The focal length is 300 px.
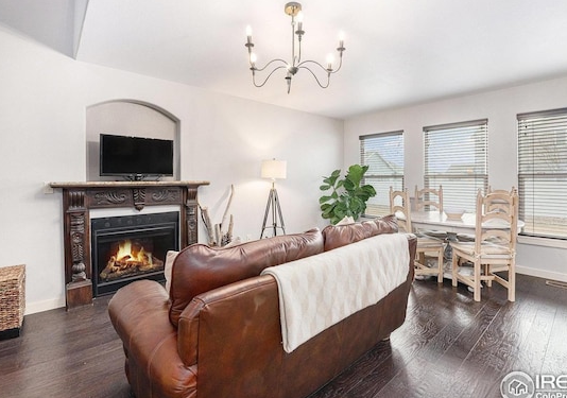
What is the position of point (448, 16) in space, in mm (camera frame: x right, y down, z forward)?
(1248, -1377, 2254)

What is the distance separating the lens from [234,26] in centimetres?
243

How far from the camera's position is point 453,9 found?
7.05ft

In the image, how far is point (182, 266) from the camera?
131 cm

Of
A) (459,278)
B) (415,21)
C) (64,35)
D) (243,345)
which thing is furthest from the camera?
(459,278)

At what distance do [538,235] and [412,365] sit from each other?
3.06 meters

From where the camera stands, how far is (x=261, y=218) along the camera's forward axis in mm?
4780

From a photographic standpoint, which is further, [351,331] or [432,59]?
[432,59]

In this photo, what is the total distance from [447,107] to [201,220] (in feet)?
13.1

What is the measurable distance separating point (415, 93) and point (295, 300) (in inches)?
155

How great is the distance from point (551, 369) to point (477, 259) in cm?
129

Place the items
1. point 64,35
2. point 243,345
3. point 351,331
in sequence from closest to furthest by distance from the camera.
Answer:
point 243,345
point 351,331
point 64,35

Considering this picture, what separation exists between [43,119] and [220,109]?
1.98 m

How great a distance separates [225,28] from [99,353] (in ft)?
8.79

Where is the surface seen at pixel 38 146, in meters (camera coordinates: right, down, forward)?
(-2.34, -0.50, 2.96)

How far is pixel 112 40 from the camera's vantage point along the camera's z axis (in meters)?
2.71

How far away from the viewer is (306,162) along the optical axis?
17.8ft

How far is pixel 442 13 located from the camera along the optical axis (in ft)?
7.25

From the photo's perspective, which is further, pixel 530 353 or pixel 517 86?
pixel 517 86

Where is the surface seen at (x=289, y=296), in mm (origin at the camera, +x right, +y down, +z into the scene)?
(29, 458, 1422)

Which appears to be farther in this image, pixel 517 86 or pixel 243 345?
pixel 517 86

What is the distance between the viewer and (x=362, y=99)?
4566mm

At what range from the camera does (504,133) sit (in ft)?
13.1
